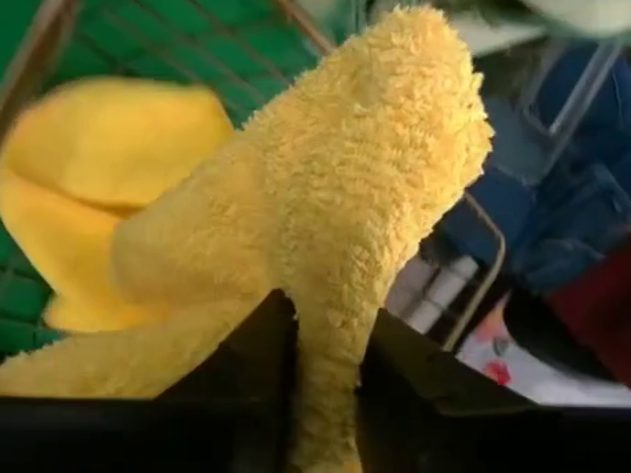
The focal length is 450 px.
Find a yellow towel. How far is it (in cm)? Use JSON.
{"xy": [110, 140], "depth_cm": 20.2}
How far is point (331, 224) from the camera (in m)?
0.087
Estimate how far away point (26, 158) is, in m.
0.191
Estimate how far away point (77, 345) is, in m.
0.109
